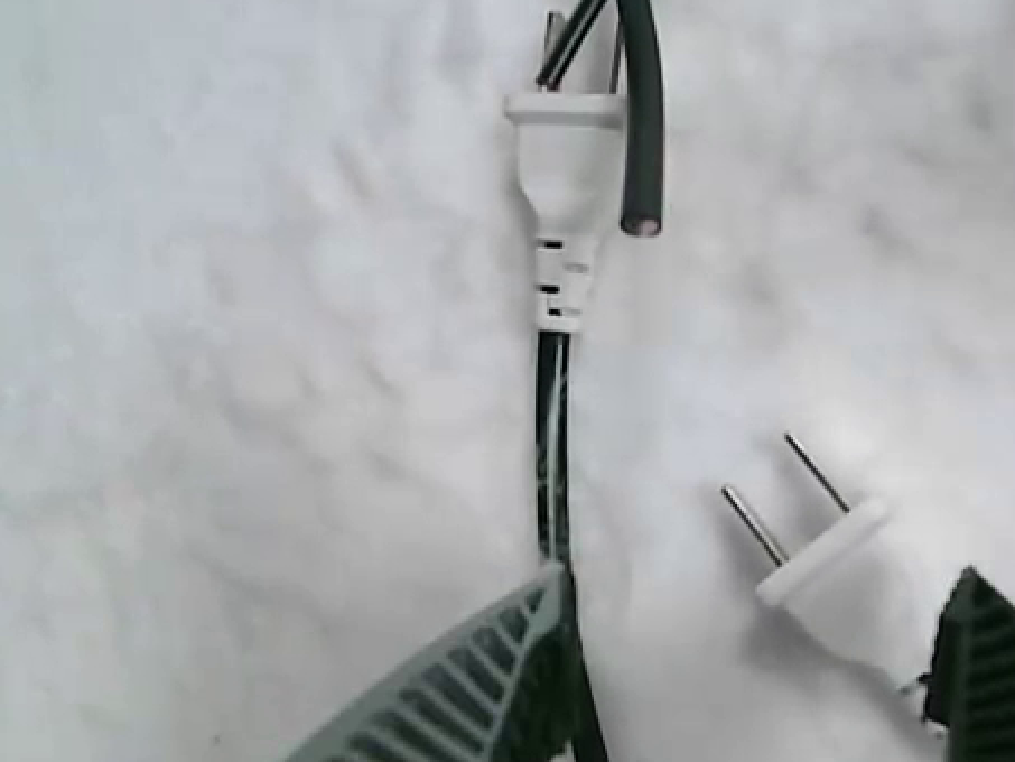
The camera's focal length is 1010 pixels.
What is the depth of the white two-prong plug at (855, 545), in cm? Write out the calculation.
True span ≈ 2.2 cm
Edge pixels: (801, 627), (885, 502)
Apparent span = √((885 − 801)² + (627 − 502)²) = 151 px
Distance from the camera = focal length × true span / apparent span = 1010 × 2.2 / 151 = 14.7 cm
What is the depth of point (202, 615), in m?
0.18
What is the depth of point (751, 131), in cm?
16.1
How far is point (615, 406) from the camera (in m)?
0.16
